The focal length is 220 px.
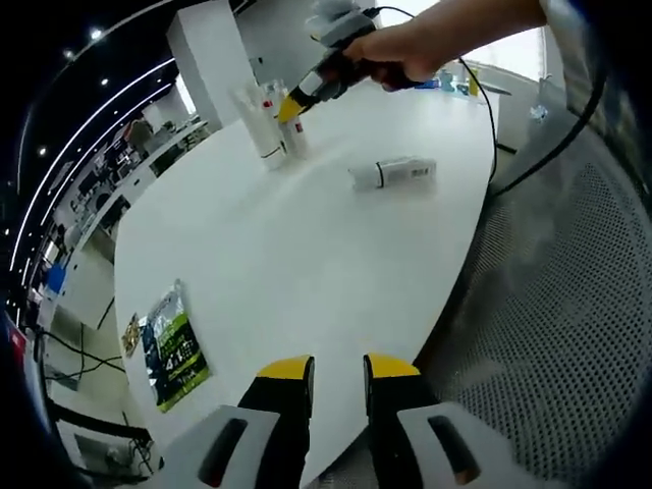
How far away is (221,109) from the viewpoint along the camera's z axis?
186.2cm

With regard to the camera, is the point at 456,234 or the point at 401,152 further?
the point at 401,152

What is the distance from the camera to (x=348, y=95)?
68.2 centimetres

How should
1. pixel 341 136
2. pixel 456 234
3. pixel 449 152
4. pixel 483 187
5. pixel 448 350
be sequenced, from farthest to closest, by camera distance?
pixel 341 136 > pixel 449 152 > pixel 483 187 > pixel 456 234 > pixel 448 350

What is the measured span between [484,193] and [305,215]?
0.815ft

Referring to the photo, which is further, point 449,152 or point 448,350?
point 449,152

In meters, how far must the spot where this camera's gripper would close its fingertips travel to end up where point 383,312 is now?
0.069

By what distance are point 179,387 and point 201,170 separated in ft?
1.897

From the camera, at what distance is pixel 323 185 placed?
30.3cm

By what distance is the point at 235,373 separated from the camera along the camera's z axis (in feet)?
0.548

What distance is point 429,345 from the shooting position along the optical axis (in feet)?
0.505

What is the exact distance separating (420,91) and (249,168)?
0.749 metres

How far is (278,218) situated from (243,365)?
188 mm

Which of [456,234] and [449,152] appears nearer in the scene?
[456,234]

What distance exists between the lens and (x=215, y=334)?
0.195m

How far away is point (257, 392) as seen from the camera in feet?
0.230

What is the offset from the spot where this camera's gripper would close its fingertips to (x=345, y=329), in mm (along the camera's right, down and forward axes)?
(11, 11, 52)

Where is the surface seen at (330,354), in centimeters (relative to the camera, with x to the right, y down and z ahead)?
(-0.4, 8.0, 16.6)

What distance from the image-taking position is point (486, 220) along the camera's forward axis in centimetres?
21.6

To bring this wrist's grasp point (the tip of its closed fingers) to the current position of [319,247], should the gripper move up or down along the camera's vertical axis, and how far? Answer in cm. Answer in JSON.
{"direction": "up", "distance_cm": 6.2}

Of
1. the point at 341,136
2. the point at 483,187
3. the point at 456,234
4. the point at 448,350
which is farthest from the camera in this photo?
the point at 341,136

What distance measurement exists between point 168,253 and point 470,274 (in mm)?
454

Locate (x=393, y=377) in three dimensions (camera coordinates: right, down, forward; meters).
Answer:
(0.024, 0.050, 0.078)

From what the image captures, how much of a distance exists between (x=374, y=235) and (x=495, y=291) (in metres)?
0.140

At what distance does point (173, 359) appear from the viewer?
0.181 metres

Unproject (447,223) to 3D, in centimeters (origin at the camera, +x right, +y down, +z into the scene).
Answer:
(12.7, -3.8, 21.8)

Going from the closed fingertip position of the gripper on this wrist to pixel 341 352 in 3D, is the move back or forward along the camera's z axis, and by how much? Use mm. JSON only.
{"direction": "forward", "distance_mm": 40}
